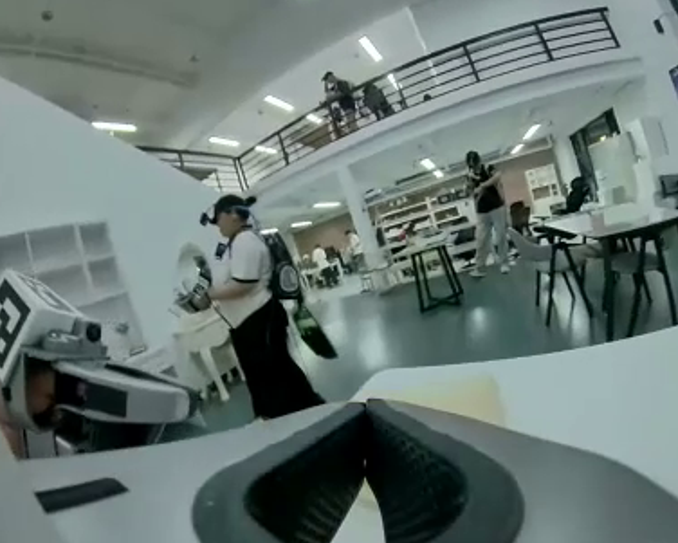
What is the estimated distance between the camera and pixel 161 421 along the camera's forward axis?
162 mm

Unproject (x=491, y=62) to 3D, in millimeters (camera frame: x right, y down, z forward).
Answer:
(2463, -3510, 3440)

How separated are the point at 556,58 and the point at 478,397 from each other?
5266 mm

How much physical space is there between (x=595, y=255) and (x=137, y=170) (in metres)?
4.272

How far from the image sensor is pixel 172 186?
2870 mm

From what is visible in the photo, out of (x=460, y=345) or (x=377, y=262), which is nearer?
(x=460, y=345)

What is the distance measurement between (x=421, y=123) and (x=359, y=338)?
3.541 metres

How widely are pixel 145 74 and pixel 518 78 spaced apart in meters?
7.403

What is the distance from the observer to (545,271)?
1.749 m

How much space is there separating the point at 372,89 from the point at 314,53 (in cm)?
180.0

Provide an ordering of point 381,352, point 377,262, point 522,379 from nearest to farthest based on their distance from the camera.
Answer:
point 522,379 → point 381,352 → point 377,262

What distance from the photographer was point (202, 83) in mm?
5554

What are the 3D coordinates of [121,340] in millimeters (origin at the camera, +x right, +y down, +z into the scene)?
(-1853, 581, 2000)

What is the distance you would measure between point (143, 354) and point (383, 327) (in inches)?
93.50

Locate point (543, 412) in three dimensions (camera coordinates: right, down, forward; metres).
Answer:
(0.299, 0.213, 0.316)

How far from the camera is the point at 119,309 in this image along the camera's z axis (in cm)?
203.8

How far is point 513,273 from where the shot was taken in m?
3.309

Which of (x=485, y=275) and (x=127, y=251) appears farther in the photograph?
(x=485, y=275)

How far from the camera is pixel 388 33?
198.10 inches

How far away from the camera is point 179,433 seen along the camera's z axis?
6.561 feet

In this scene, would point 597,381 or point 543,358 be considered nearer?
point 597,381

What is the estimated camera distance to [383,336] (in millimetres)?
2844

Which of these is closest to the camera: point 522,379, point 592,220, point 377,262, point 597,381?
point 597,381
